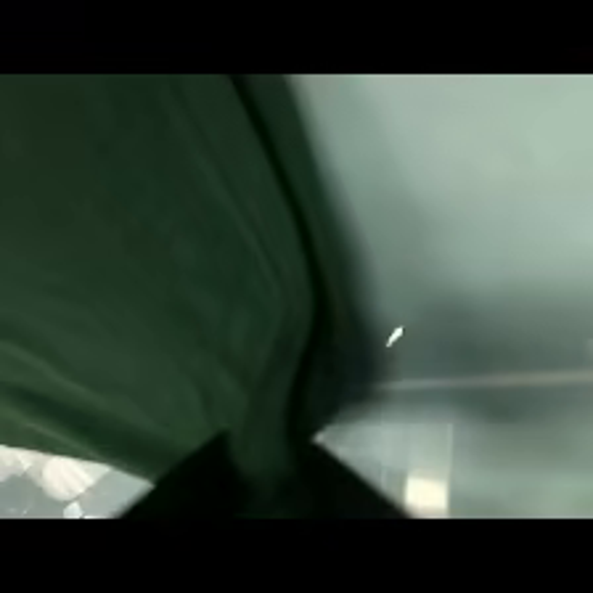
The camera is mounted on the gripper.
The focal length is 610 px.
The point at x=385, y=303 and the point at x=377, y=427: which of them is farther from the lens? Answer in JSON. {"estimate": "point at x=377, y=427"}
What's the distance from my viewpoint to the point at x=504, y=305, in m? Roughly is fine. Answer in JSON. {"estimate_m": 0.12}
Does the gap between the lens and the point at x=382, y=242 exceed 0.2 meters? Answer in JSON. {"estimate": false}
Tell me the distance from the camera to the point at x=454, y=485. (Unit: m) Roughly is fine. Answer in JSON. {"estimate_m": 0.17}
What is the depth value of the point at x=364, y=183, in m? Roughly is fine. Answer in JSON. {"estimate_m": 0.12}
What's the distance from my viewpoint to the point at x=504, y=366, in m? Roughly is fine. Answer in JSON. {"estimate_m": 0.13}
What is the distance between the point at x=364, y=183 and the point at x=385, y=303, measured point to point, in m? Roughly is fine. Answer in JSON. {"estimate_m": 0.03}
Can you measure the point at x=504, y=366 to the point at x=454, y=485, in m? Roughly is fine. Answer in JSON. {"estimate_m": 0.05}
